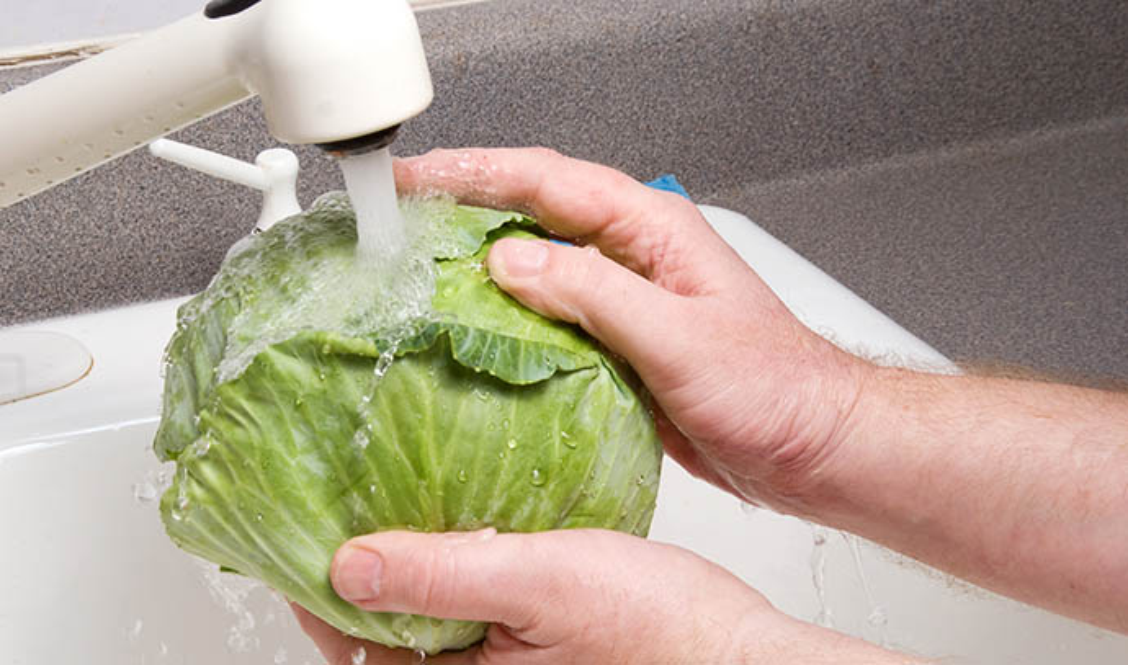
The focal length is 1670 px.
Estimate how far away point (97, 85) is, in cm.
55.2
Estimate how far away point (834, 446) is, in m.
0.67
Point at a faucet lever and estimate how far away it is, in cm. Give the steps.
Location: (244, 174)
Endpoints: (154, 141), (296, 195)
Span in pixels = sqrt((296 - 154)^2 + (195 - 141)^2) = 152 px
True span ≈ 7.3 cm
Depth = focal length * true span / span in pixels = 1670 * 7.3 / 152 = 80.2 cm
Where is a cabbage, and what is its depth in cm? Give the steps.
Location: (389, 410)
Endpoints: (164, 401), (649, 420)
Span in pixels = sqrt((649 - 164)^2 + (420 - 401)^2) = 485 px
True span ≈ 16.9 cm
Depth = focal length * true span / span in pixels = 1670 * 16.9 / 485 = 58.2 cm
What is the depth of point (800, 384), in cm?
66.4
